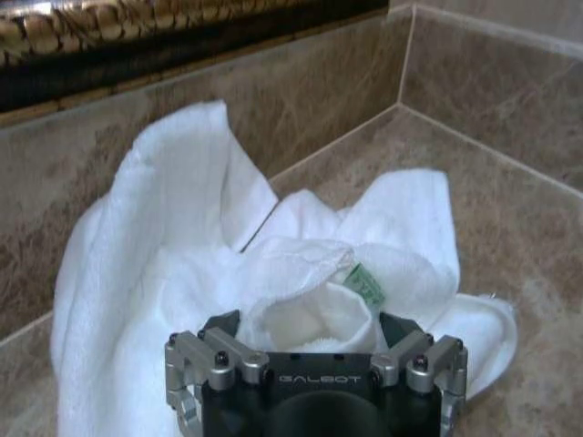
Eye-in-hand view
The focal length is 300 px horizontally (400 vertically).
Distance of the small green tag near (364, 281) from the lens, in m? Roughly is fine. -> Close to 0.19 m.
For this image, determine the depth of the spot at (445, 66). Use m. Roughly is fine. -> It's about 0.45 m away.
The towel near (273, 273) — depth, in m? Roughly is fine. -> About 0.20 m.
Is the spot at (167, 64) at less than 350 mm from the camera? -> yes
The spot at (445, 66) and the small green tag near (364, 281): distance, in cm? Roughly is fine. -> Approximately 38 cm.
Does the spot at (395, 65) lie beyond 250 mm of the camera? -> yes
